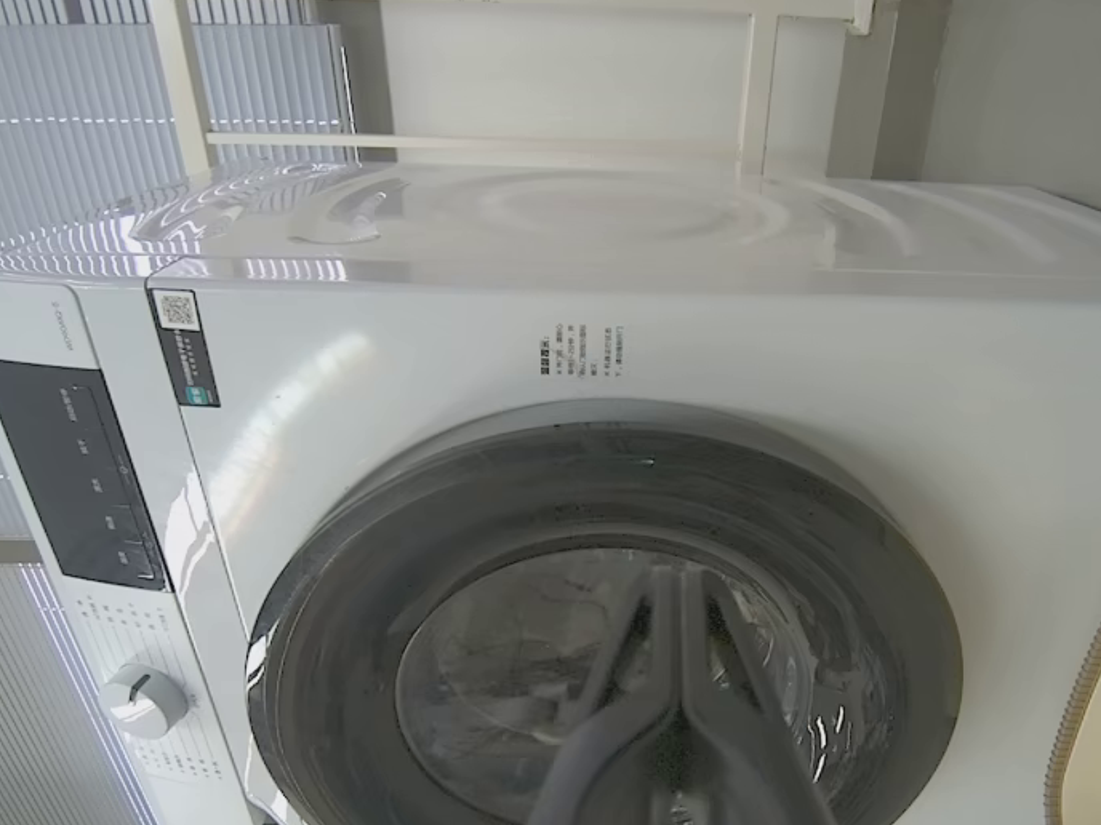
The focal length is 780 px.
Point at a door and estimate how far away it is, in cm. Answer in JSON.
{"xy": [351, 641], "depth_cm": 48.4}
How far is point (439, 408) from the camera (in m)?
0.45
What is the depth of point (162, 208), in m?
0.56
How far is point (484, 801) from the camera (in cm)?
63.1
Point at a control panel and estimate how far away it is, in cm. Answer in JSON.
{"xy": [71, 472], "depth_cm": 46.0}
